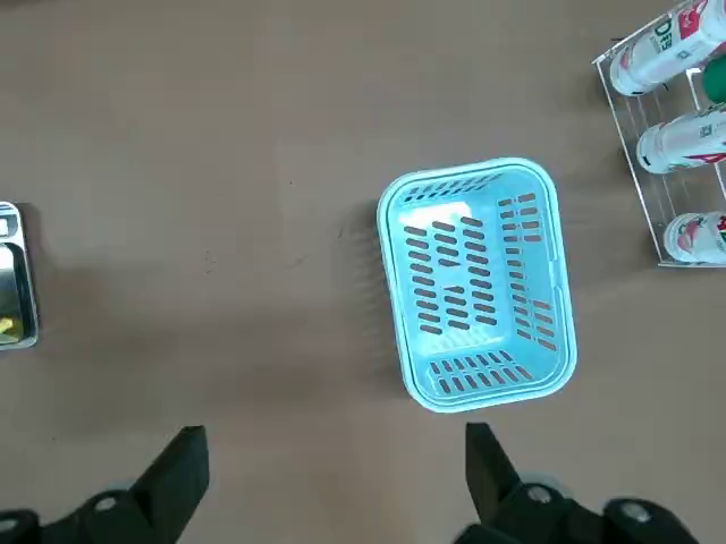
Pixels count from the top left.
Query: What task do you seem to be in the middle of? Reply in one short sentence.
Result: I seem to be getting ready to pick something up or move items between containers, but nothing is in my grip yet.
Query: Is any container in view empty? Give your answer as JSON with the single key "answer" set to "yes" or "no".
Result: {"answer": "yes"}
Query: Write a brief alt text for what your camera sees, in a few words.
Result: Plastic basket between tray and wire rack
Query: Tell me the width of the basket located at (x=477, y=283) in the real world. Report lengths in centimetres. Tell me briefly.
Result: Best guess: 20 cm.
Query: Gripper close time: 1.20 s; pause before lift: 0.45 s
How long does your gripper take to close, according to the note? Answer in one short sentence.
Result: My gripper takes 1.20 s to close.
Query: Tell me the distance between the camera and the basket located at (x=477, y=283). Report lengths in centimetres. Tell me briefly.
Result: Roughly 64 cm from the viewpoint.
